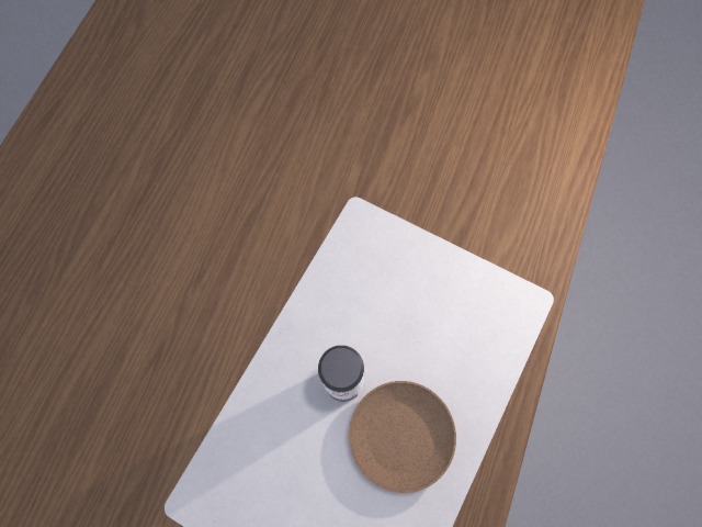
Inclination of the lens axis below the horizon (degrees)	71
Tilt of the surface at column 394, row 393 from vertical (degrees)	53
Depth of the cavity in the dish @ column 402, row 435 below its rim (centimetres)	2.0
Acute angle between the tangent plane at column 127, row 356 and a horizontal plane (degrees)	0
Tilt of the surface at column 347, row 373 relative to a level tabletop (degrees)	0
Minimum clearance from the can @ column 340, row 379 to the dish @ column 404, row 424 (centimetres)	0.8
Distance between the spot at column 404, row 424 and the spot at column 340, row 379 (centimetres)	15.9
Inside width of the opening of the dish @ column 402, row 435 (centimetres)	13.2
